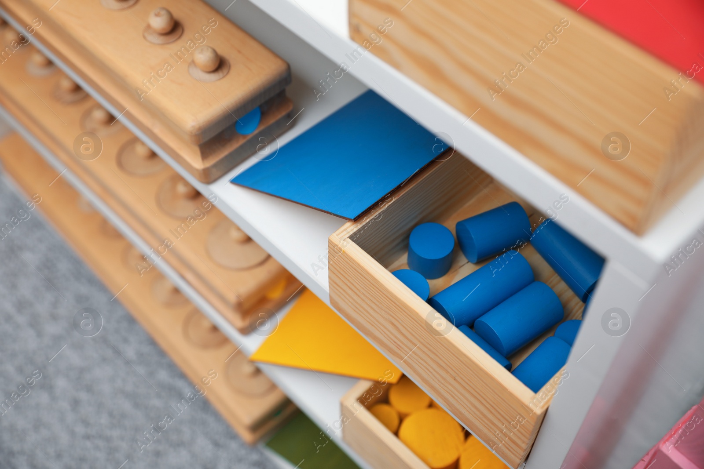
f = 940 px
Say which is more distant from the camera: the wooden cylinder block seen at 408,397 or the blue cylinder in box seen at 483,289.
Answer: the wooden cylinder block
Tell me whether the spot at 338,88 is closer to the camera than the spot at 437,164. Return a boolean.
Answer: false
How far is the spot at 201,223 from where the picture was taken?
Answer: 71.8 cm
Range to the spot at 246,18?
Answer: 67.5 cm
